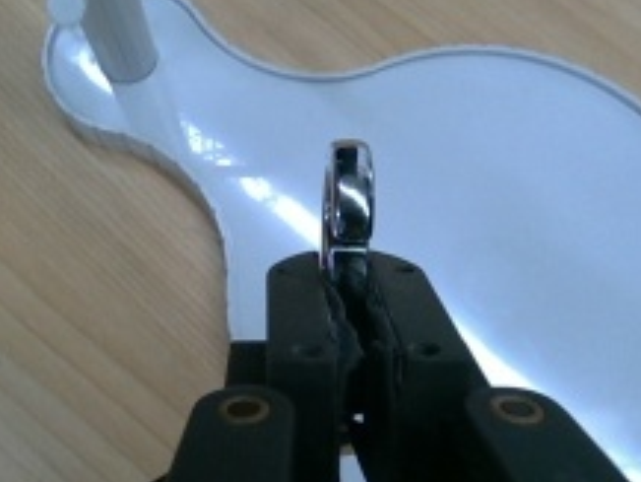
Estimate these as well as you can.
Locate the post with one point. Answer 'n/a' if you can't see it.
(104, 4)

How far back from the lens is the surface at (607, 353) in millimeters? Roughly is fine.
205

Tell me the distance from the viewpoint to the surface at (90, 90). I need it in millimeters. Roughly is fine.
216

